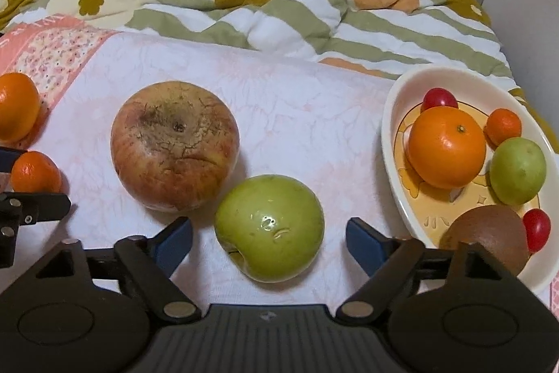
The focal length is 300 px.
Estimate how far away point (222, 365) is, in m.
0.041
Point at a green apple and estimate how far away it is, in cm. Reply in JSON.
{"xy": [268, 225], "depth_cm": 13.1}
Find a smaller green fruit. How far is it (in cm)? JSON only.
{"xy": [519, 166], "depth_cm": 16.3}
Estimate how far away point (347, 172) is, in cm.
19.9
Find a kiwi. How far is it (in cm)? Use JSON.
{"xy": [496, 227], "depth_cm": 13.8}
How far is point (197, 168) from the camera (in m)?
0.138
